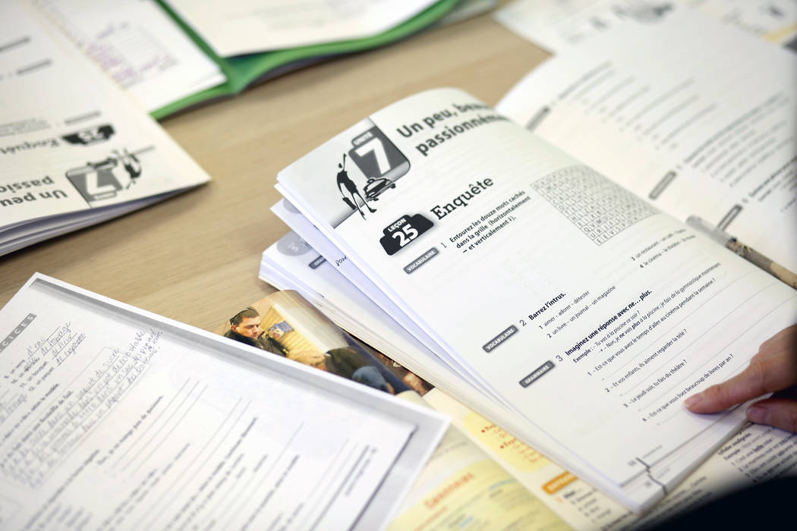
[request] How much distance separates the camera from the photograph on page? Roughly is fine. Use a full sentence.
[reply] The depth of the photograph on page is 51 cm.
